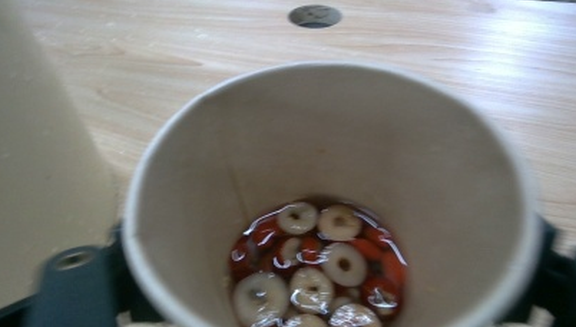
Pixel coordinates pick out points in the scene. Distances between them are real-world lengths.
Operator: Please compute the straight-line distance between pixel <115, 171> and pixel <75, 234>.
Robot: 5.5 cm.
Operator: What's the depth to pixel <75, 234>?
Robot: 12.4 cm.
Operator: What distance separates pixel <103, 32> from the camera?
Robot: 28.2 cm.
